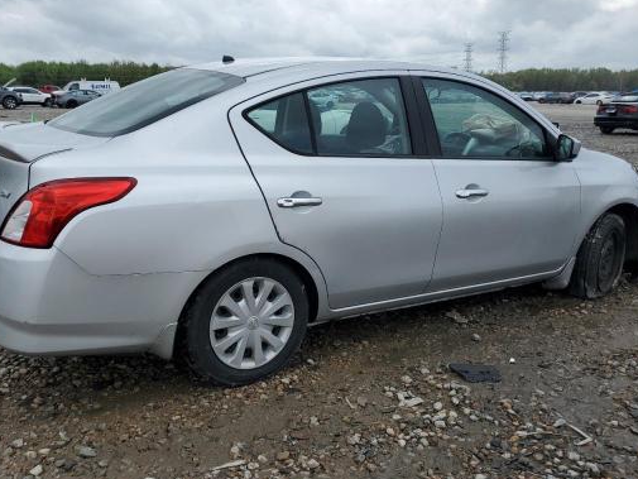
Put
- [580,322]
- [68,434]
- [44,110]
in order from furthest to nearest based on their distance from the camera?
[44,110] → [580,322] → [68,434]

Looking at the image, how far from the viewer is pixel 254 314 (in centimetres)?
331

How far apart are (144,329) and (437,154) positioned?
6.13ft

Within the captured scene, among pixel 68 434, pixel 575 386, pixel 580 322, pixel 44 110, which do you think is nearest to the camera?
pixel 68 434

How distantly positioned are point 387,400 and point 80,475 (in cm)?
144

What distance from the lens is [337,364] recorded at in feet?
12.3

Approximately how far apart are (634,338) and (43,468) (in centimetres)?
339

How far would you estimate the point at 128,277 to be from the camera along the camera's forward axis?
292 centimetres

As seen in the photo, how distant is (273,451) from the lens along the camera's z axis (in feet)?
9.48

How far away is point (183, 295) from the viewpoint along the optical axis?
3.05 m

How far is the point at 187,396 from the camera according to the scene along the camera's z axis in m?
3.33

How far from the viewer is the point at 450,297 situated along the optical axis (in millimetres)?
4057

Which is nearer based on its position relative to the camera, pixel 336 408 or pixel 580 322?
pixel 336 408

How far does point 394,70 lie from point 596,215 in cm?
177

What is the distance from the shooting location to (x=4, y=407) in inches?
126

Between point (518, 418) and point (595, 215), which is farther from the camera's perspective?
point (595, 215)

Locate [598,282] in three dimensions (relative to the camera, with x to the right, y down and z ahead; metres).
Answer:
(1.94, 0.30, 4.76)

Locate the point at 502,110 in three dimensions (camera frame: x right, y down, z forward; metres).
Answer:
(1.13, -0.79, 4.19)

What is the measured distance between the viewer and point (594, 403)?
11.0 ft

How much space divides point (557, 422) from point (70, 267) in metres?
2.28

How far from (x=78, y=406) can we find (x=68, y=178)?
3.71 feet

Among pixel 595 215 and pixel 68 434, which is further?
pixel 595 215

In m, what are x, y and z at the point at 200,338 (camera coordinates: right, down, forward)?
(-0.55, 0.46, 3.17)
